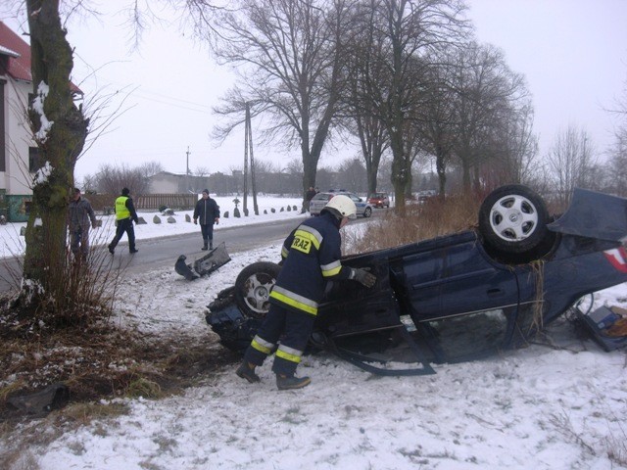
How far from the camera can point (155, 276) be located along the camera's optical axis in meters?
9.12

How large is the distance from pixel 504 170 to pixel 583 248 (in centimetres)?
696

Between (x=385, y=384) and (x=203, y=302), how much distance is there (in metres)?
3.94

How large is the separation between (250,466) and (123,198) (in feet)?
35.3

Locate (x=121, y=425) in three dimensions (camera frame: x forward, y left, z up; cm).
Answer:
(343, 128, -127)

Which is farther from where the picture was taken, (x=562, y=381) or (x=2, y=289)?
(x=2, y=289)

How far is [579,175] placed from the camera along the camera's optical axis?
77.4ft

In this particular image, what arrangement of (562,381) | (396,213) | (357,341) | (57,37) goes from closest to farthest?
(562,381) → (357,341) → (57,37) → (396,213)

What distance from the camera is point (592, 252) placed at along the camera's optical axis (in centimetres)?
410

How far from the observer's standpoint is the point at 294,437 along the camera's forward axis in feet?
10.8

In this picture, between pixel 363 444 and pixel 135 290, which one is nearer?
pixel 363 444

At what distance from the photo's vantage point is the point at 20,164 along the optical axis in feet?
19.2

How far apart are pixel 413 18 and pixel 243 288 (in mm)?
16580

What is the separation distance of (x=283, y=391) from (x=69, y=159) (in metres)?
3.45

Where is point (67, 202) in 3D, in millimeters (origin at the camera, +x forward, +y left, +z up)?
(5559, 2670, 356)

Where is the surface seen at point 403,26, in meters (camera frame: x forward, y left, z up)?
(18.95, -3.31, 7.69)

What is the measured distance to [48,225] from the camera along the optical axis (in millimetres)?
5387

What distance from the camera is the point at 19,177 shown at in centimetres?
2564

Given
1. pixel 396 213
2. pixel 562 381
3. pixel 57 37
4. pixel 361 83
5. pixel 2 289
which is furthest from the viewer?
pixel 361 83

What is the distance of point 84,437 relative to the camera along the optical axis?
3.22m

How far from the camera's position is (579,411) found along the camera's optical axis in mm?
3430

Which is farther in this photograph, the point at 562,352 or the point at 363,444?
the point at 562,352

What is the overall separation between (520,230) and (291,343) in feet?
7.16
